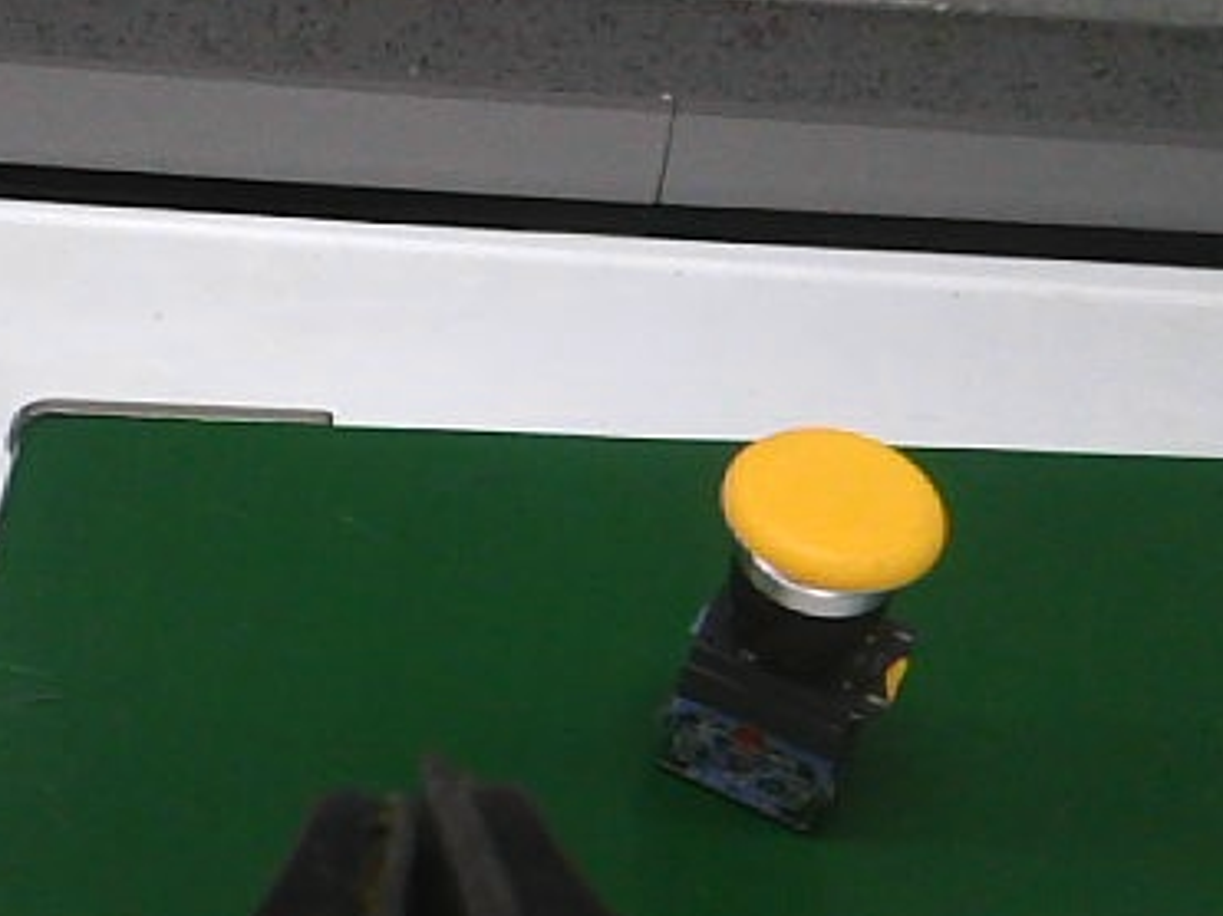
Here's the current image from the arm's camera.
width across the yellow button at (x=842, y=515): 38 millimeters.
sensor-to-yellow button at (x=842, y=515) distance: 283 millimeters.
